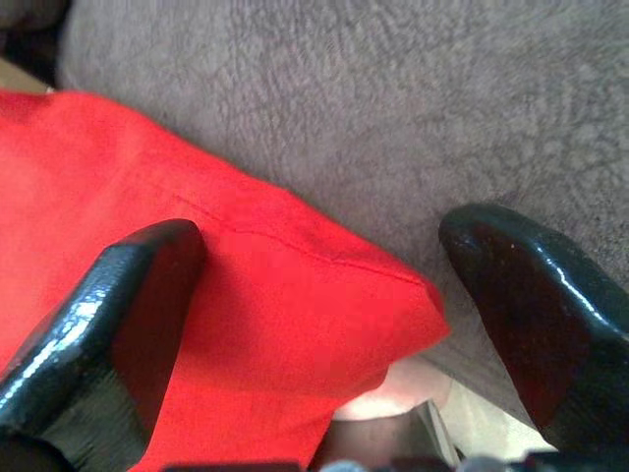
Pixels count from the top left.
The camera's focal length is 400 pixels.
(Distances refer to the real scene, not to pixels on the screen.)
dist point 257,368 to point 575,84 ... 95 millimetres
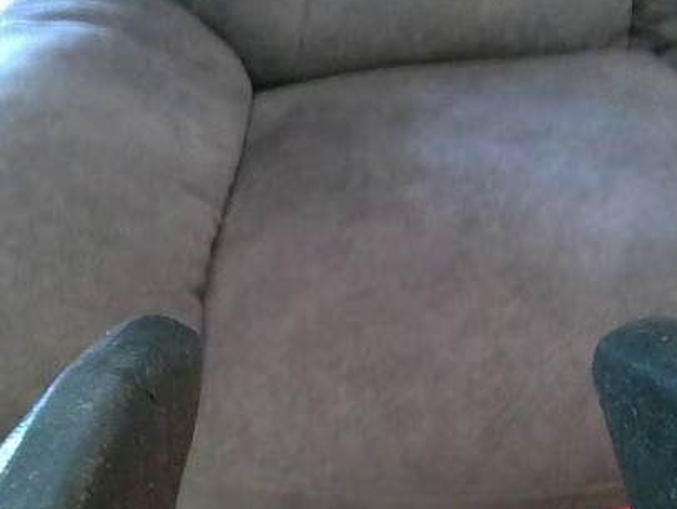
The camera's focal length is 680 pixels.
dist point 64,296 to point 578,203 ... 388 millimetres
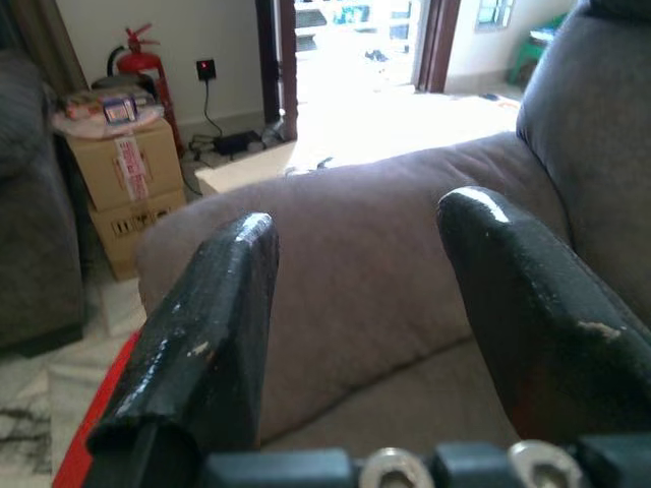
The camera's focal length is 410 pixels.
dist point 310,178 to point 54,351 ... 866 millimetres
